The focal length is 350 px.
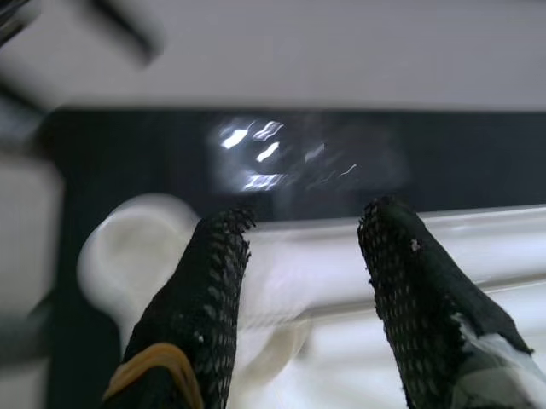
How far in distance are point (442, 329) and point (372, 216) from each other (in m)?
0.036

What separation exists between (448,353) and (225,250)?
47mm

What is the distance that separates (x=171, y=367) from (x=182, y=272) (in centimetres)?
1.8

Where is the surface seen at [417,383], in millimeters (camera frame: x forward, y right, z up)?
(65, 27, -34)

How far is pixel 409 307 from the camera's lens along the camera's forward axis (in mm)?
70

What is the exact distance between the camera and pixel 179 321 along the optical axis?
0.062 m

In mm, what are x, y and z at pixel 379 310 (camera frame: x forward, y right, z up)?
(85, 26, -27)

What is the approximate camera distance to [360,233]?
0.325 ft

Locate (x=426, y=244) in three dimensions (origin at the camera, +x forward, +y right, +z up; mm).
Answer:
(73, 33, -9)

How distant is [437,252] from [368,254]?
23 mm

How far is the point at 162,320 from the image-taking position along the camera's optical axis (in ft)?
0.203

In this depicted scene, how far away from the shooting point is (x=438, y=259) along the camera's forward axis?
2.72 inches

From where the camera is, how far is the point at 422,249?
2.83 inches

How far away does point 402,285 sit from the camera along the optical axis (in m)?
0.074

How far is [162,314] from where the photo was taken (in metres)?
0.063

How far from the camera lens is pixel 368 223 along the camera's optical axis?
9.4 centimetres

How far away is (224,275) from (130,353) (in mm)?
23

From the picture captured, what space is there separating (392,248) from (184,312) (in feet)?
0.158
